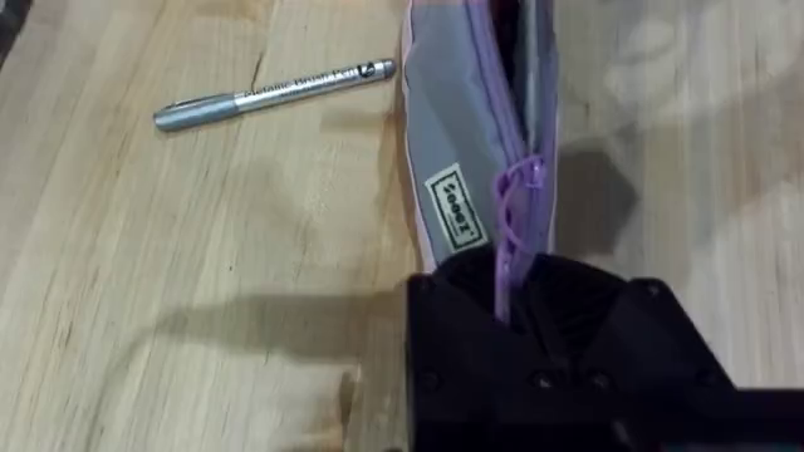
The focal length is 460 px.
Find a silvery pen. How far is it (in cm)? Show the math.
Location: (271, 93)
Edges: (154, 122), (396, 65)
Size in the image = sqrt((396 - 154)**2 + (122 - 65)**2) = 249 px
Physical size ~ 14.4 cm
Depth = focal length * physical size / size in the image = 460 * 14.4 / 249 = 26.6 cm
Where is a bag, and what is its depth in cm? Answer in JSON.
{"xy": [471, 138], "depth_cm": 18.7}
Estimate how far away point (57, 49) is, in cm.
26.9
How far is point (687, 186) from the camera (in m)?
0.295
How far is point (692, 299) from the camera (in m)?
0.275
